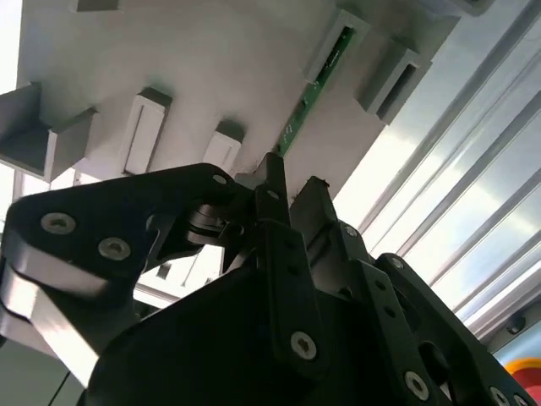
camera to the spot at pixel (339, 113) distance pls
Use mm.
196 mm
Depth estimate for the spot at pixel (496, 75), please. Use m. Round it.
0.19 m
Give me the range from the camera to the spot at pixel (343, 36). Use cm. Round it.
16 cm
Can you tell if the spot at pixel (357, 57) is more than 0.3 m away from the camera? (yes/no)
No
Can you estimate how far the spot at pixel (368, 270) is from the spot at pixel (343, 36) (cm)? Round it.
11 cm
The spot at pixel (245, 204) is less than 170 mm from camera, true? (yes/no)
Yes
